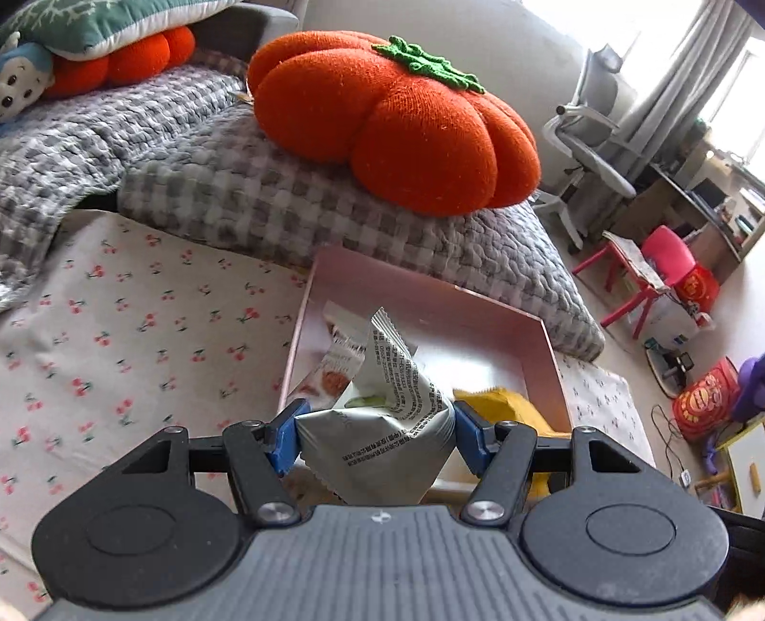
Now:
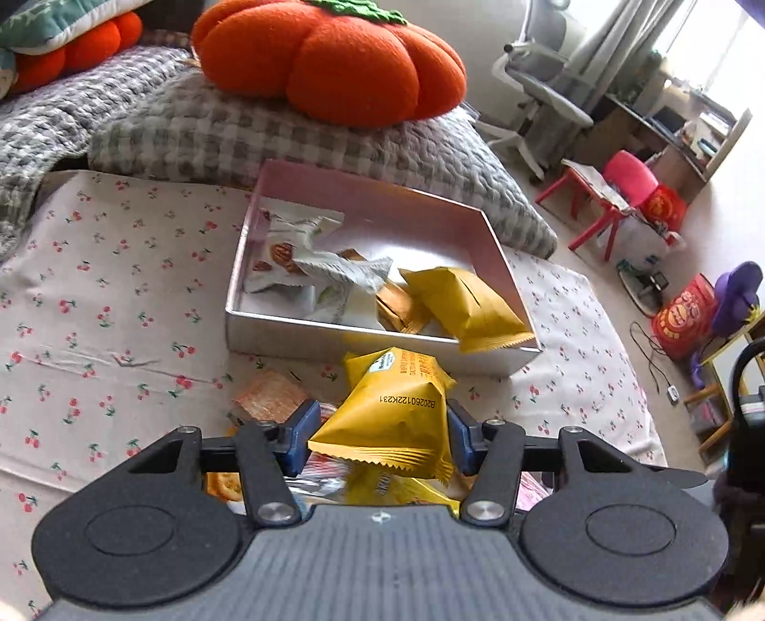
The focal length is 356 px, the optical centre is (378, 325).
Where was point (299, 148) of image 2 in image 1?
[356, 230]
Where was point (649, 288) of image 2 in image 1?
[674, 369]
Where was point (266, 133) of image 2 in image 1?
[322, 205]
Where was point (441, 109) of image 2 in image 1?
[515, 200]
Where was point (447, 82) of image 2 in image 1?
[525, 170]
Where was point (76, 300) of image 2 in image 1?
[93, 382]
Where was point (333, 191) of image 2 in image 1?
[390, 286]
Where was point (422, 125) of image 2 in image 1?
[489, 210]
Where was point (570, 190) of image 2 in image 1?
[607, 262]
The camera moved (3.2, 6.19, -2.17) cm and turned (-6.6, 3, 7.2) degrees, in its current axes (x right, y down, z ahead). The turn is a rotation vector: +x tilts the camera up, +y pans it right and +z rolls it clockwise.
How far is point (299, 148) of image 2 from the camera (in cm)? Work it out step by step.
Match in image 1: (356, 230)
Lens distortion: too large to triangulate
Depth by eye ≈ 32.3 cm
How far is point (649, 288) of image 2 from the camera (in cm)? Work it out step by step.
Match in image 1: (674, 369)
Lens distortion: too large to triangulate
Depth by eye ≈ 123.1 cm
